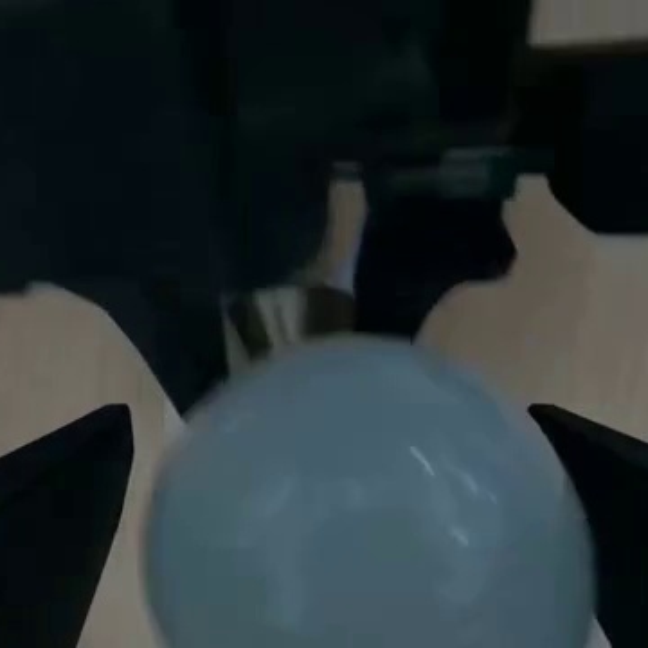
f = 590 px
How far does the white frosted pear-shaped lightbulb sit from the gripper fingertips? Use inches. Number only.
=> 1.3
